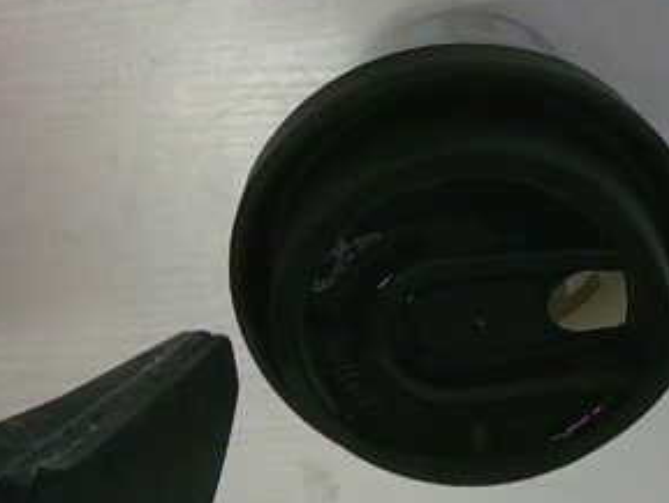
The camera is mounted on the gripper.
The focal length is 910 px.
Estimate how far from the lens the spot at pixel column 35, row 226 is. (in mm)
Roughly 279 mm.

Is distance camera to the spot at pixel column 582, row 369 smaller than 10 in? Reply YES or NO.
YES

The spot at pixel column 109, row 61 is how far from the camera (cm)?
Approximately 25.2 cm.

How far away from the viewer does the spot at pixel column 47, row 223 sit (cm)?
Roughly 27.9 cm from the viewpoint.

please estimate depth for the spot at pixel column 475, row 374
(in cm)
Somewhere near 16.2 cm.

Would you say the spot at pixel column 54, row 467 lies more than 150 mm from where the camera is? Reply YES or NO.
NO

